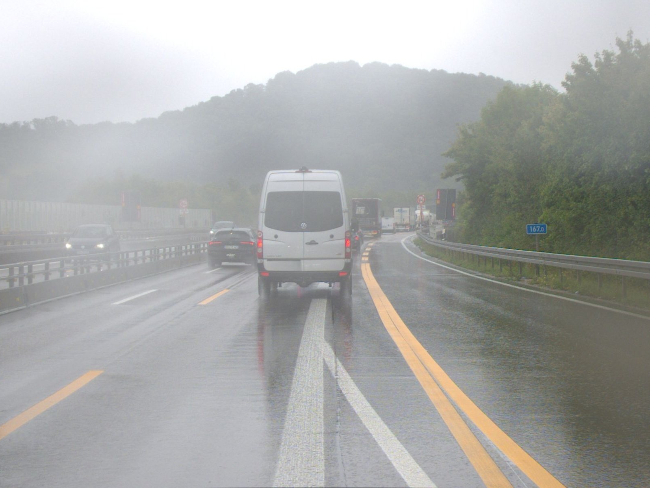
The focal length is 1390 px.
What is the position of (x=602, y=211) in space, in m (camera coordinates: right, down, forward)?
(9.13, -1.07, 45.82)

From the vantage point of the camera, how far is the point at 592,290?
99.6 ft

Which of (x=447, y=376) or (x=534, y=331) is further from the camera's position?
(x=534, y=331)

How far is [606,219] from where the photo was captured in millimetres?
45087

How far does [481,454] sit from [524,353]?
28330 millimetres

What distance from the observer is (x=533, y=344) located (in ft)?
121

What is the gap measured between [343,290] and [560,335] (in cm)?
1092

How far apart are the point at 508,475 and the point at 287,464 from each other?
1356mm

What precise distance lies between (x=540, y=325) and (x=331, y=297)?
10.7 metres

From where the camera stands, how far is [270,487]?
7987mm

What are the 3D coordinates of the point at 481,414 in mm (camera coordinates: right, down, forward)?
(1236, 1339, 11034)

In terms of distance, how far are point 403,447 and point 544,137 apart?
170 feet

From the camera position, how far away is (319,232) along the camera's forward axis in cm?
2784

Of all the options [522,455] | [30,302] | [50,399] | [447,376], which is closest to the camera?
[522,455]

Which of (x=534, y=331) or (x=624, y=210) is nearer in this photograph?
(x=534, y=331)

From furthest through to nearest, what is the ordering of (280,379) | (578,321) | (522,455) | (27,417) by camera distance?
1. (578,321)
2. (280,379)
3. (27,417)
4. (522,455)

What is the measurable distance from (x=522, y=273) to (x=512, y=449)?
31941mm

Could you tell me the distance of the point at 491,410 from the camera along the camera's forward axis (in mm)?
11217

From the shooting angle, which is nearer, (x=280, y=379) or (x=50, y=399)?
(x=50, y=399)

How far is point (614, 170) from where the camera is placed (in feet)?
146

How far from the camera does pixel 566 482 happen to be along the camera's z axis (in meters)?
8.10

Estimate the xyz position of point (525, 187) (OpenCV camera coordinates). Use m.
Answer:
(9.39, -2.64, 65.10)

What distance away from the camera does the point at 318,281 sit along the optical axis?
2858 cm
